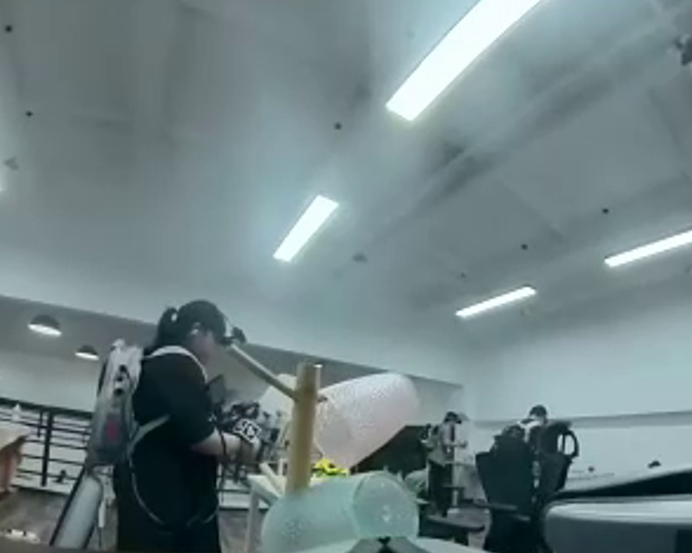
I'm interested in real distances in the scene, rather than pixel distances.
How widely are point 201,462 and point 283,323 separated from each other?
3.803 m

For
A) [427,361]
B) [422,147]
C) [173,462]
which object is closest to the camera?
[173,462]

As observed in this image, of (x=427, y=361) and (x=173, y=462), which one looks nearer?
(x=173, y=462)

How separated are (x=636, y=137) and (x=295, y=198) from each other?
344.5 centimetres

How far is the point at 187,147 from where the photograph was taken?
141.49 inches

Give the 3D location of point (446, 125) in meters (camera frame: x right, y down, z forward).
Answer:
(0.835, -1.332, 3.045)

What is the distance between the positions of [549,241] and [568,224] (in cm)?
37.0

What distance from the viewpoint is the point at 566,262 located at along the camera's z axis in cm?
418.2

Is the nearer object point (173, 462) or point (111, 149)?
point (173, 462)

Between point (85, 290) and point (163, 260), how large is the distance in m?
1.006

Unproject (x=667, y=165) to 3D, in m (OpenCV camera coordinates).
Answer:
(2.829, -1.187, 2.577)

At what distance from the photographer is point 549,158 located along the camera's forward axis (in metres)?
2.981

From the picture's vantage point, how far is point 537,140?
9.090ft

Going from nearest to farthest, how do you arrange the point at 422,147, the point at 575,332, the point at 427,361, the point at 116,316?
1. the point at 422,147
2. the point at 116,316
3. the point at 575,332
4. the point at 427,361

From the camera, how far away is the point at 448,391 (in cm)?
603.2

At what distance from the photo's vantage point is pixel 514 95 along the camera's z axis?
261.0cm

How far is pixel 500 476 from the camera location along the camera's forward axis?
1.724 metres

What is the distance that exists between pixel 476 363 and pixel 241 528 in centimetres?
478.3

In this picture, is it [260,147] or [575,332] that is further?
[575,332]

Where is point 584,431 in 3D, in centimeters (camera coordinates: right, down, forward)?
(335.3, 202.2, 399.1)

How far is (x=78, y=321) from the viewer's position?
4.394 m

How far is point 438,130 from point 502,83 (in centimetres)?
69.7

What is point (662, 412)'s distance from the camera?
10.485 ft
